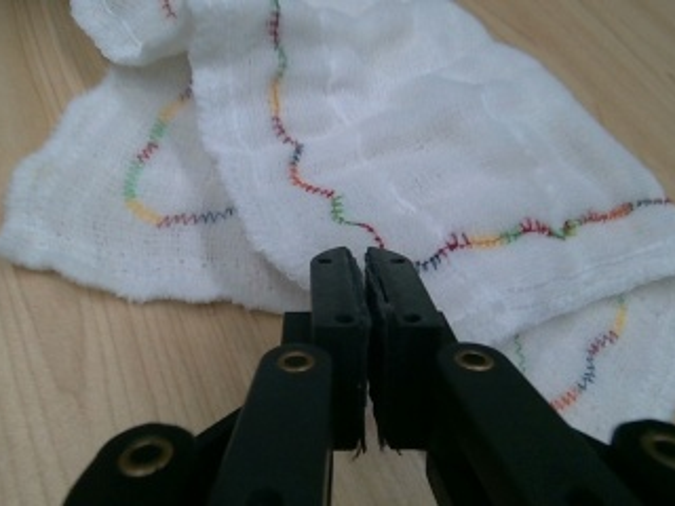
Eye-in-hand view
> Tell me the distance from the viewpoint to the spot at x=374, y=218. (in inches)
5.7
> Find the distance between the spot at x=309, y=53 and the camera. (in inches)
6.7
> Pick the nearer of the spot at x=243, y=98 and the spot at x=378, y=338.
spot at x=378, y=338
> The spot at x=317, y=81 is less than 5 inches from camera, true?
No.
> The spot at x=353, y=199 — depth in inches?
5.9
